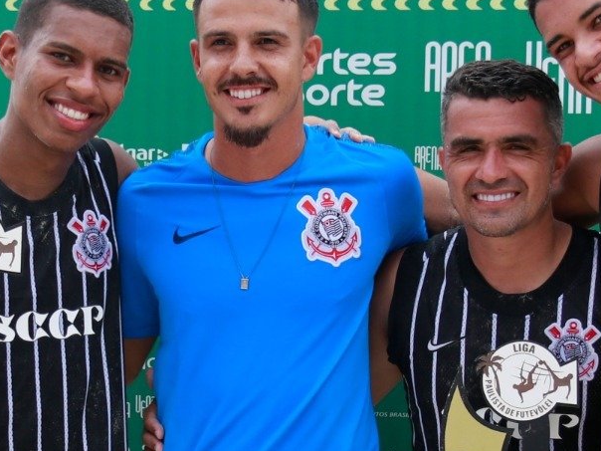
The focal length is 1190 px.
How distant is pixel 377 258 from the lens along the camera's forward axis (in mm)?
2584

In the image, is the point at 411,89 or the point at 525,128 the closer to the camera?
the point at 525,128

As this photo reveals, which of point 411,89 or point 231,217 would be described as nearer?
point 231,217

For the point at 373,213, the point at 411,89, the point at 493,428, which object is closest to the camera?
the point at 493,428

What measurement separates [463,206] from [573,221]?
339mm

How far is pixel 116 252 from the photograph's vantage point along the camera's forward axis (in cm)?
267

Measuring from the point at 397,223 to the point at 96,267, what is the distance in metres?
0.66

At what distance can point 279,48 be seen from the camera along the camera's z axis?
251 centimetres

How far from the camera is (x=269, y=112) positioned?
8.11 feet

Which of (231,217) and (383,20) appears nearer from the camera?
(231,217)

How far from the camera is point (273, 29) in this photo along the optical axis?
2496mm

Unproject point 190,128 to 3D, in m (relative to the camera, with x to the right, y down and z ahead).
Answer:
(-0.31, -0.28, 3.50)

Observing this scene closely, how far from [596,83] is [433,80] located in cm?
116

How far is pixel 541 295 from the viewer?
238 centimetres

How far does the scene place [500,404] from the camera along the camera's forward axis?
2256 millimetres

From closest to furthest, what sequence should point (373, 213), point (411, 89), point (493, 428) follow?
point (493, 428)
point (373, 213)
point (411, 89)

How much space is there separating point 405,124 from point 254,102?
0.99 m

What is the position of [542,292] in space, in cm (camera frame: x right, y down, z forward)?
(49, 13, 238)

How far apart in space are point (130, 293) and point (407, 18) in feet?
3.93

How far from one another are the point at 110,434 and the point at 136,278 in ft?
1.14

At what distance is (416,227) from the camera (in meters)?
2.72

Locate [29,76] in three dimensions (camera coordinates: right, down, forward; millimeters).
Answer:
(-543, -302, 2520)

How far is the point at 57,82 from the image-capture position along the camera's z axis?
2.50 metres
